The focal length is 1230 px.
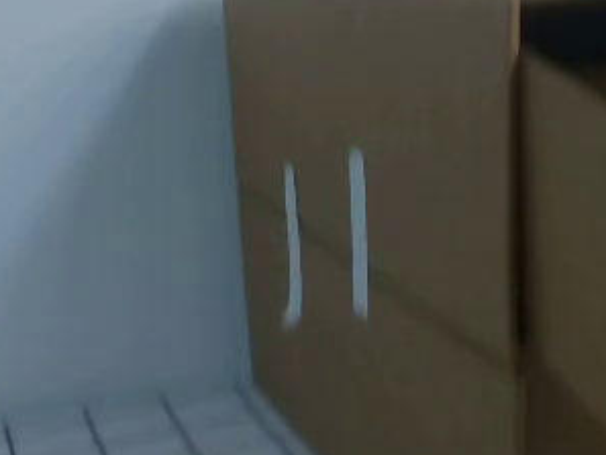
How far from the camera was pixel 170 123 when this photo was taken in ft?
2.149

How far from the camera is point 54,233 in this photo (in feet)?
2.157

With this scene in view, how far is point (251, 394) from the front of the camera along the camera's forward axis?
0.715 metres

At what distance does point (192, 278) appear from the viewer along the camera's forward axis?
685mm

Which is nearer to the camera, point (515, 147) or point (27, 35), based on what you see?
point (515, 147)

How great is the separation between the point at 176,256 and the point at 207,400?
0.091 m

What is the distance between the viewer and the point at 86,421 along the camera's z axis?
695mm

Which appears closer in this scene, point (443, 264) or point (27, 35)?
point (443, 264)

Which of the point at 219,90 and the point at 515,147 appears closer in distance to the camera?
the point at 515,147

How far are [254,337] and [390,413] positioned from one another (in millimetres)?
187

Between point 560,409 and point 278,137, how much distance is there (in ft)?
0.734

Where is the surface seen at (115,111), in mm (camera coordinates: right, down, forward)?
(-97, -61, 646)

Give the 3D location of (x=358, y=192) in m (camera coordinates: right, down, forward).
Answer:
(0.023, -0.015, 0.514)

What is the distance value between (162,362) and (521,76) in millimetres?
366

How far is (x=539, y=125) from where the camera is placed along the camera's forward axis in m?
0.383

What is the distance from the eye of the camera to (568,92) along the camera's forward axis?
365 mm

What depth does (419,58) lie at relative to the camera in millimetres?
438

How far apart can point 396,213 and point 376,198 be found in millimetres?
20

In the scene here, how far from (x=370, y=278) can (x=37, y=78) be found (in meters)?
0.221

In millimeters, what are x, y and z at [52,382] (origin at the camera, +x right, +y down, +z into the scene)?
(-136, 84, 684)

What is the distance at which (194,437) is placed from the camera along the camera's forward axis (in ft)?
2.199
